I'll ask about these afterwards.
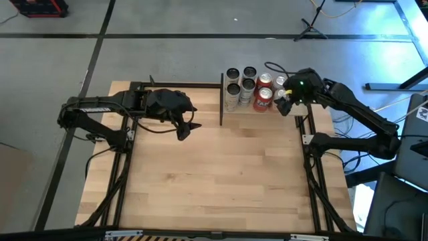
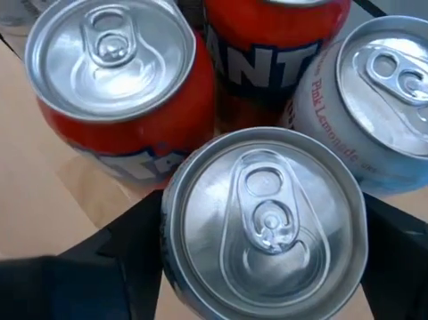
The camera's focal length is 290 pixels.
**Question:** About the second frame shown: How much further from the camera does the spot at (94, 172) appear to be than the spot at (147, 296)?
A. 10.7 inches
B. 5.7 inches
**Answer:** A. 10.7 inches

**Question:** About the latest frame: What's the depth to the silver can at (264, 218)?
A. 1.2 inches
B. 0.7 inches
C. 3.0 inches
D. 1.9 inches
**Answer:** C. 3.0 inches

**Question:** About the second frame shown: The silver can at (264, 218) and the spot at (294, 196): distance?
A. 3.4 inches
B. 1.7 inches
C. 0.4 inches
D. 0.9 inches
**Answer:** C. 0.4 inches

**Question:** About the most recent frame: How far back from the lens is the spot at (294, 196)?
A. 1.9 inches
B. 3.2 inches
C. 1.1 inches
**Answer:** B. 3.2 inches

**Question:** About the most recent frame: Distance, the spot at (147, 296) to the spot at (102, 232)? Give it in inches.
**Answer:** 1.0 inches

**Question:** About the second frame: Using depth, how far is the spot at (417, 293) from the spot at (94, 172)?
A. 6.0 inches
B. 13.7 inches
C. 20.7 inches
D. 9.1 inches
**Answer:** B. 13.7 inches

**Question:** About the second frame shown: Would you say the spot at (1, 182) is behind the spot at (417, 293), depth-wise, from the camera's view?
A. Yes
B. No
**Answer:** A. Yes

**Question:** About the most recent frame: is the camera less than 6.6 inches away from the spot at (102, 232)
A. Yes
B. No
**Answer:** A. Yes

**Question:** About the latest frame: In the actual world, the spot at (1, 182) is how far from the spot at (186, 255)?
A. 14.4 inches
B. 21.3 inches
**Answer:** A. 14.4 inches

